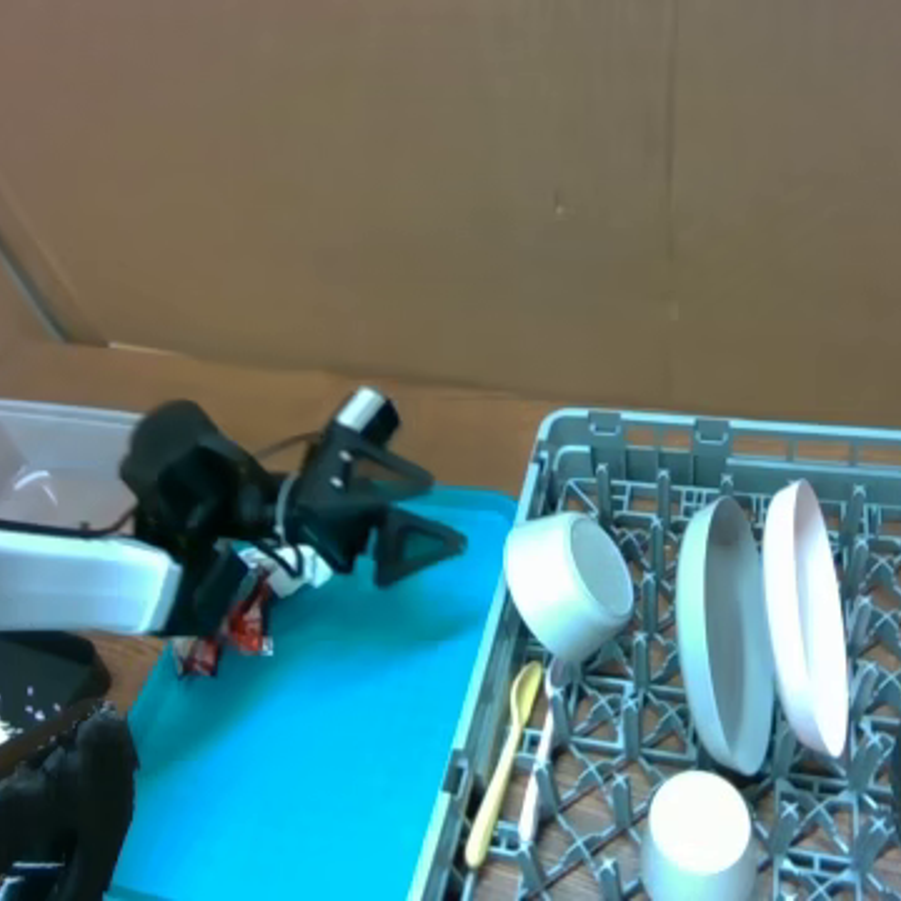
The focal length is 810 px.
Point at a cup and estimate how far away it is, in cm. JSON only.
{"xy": [564, 564], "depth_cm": 59.0}
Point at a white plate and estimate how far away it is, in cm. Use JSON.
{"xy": [714, 654], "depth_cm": 51.6}
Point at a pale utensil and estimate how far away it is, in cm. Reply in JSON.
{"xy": [526, 684], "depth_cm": 63.2}
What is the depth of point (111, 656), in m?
0.75
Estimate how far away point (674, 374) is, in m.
0.83
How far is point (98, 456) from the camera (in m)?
0.89
